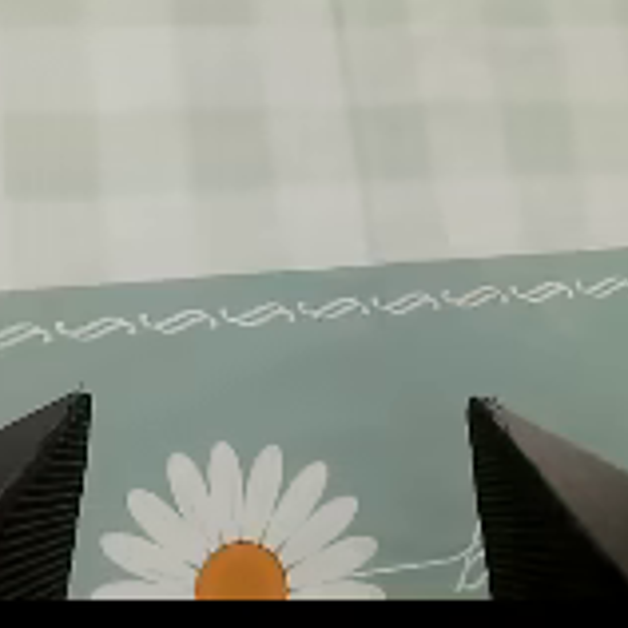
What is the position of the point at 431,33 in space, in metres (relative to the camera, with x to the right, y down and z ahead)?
(0.058, -0.138, 0.465)

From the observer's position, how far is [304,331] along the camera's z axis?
0.42 m

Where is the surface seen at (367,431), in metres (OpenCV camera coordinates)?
(0.023, 0.051, 0.421)

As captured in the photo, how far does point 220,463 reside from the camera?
0.40m

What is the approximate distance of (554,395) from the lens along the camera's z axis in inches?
17.72

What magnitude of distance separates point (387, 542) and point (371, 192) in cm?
15.7

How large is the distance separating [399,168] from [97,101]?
0.465 feet

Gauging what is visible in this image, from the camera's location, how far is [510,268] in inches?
17.96

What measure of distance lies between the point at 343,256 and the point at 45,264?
13.1 cm

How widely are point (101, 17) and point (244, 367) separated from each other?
16.9 centimetres

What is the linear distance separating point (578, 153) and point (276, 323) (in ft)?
0.59

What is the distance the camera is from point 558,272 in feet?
1.52

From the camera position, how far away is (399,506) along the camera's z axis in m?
0.42

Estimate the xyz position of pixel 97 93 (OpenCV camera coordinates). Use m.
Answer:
(-0.095, -0.097, 0.415)

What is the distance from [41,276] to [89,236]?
0.03 m

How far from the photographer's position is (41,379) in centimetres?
38.7

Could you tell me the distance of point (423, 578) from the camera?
415 mm

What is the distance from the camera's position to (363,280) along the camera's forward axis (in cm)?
43.4
